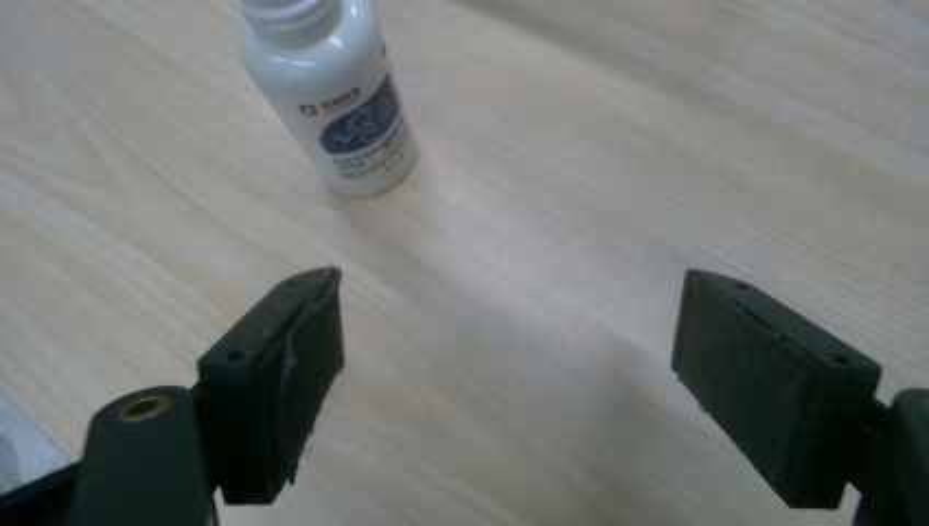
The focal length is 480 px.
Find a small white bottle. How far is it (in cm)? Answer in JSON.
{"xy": [314, 49], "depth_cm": 9.4}
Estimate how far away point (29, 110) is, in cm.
16.6
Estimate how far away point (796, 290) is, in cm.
12.5
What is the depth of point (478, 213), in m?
0.139
